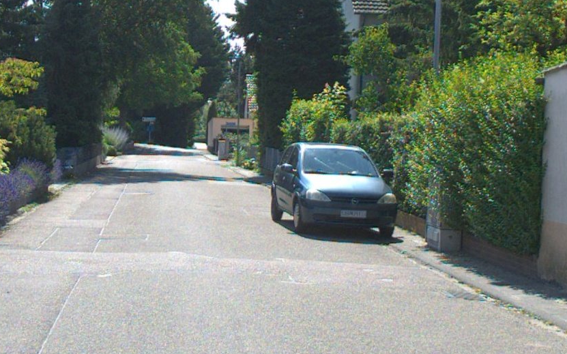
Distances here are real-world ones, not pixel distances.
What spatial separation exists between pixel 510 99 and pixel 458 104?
118 centimetres

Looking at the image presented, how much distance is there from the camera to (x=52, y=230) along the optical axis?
16.4 m

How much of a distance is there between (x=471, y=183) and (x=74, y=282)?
6.23m

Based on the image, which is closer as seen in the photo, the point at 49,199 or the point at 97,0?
the point at 49,199

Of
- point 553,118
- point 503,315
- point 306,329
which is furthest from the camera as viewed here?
point 553,118

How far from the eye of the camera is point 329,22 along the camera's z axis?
146 ft

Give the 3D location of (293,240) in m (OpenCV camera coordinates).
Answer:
(0.14, 0.88, 16.27)

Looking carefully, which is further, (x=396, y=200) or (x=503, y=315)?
(x=396, y=200)

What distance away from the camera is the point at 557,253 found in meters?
12.6

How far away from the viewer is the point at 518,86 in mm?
13370

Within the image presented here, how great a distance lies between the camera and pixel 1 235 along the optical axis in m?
15.6

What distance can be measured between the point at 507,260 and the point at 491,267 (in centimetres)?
56

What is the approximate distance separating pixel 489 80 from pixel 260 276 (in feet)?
14.3

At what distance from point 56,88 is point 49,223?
74.3 ft

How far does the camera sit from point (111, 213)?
20.1 meters

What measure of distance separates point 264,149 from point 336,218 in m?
27.8

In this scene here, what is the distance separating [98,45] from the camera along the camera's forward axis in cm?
3959

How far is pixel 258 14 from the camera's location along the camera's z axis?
143 ft

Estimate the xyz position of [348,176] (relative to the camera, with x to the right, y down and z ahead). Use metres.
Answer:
(1.05, -0.01, 18.09)

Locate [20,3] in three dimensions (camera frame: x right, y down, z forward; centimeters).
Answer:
(-903, -571, 3721)

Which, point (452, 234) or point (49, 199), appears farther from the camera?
point (49, 199)

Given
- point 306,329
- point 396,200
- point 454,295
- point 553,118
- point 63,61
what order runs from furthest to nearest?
point 63,61 → point 396,200 → point 553,118 → point 454,295 → point 306,329

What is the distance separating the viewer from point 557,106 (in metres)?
12.7
